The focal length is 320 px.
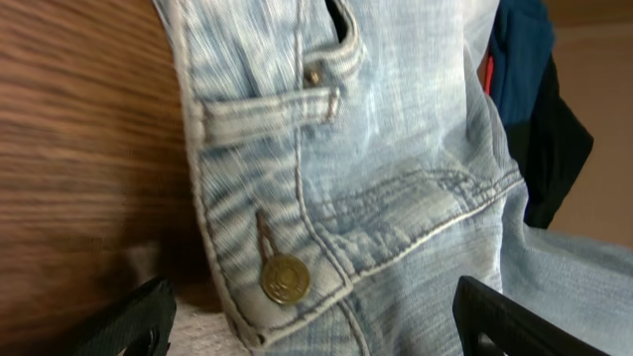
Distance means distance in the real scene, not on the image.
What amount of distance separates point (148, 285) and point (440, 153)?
0.581 feet

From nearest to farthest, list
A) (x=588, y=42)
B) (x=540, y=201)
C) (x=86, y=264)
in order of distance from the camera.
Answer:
1. (x=86, y=264)
2. (x=540, y=201)
3. (x=588, y=42)

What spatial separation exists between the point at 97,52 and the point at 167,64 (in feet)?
0.06

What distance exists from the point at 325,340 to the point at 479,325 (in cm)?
4.8

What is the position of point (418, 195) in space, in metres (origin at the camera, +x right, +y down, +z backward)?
(0.052, 0.009, -0.163)

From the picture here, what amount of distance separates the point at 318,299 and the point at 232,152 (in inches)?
2.17

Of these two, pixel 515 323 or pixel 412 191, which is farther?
pixel 412 191

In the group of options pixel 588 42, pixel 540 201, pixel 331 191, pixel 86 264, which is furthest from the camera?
pixel 588 42

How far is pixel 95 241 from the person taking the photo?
0.09 metres

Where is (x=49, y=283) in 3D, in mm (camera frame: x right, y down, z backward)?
(-70, 27, -83)

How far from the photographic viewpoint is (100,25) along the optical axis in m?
0.09

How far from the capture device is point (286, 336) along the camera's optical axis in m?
0.10

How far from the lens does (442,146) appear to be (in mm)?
207

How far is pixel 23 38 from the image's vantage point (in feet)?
0.25

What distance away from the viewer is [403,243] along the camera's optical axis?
13.7 cm

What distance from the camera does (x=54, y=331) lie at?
3.32 inches

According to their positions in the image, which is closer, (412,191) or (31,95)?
(31,95)

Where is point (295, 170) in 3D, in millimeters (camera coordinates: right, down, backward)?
(-7, -3, -114)

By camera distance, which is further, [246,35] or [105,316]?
[246,35]

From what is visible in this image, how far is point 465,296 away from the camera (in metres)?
0.09

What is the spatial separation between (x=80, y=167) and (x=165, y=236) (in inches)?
1.30

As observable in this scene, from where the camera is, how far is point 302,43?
10.8 cm

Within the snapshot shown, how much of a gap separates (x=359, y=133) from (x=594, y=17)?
0.71 meters
